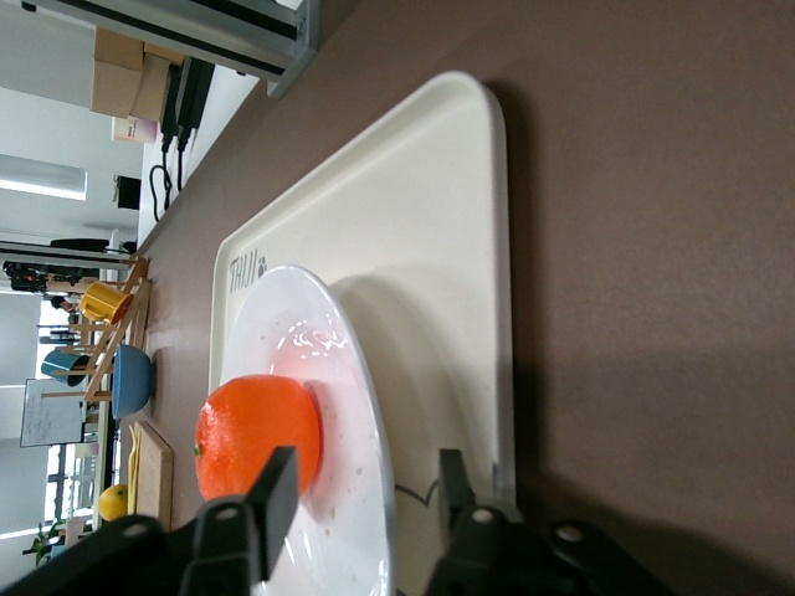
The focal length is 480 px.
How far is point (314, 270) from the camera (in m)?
0.297
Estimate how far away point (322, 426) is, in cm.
25.4
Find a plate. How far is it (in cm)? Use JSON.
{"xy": [291, 332], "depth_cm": 27.3}
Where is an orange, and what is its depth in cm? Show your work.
Position in the image: (257, 412)
Edge pixels: (196, 440), (320, 430)
Size in the image = √((320 - 196)² + (440 - 430)²) = 124 px
True size ≈ 6.3 cm
Depth = focal length × true size / size in the image = 480 × 6.3 / 124 = 24.4 cm
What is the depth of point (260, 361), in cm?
30.3
